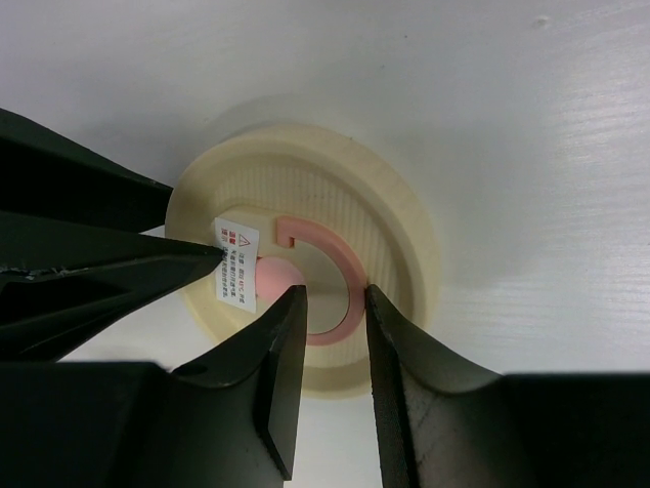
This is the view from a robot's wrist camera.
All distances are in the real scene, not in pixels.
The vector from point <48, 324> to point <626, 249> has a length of 18.1 cm.
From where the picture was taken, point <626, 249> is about 12.0 cm away.
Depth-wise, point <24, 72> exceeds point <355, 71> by 6.0 cm.
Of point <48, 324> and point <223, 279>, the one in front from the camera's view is point <48, 324>.
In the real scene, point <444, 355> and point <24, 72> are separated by 22.6 cm, point to point.
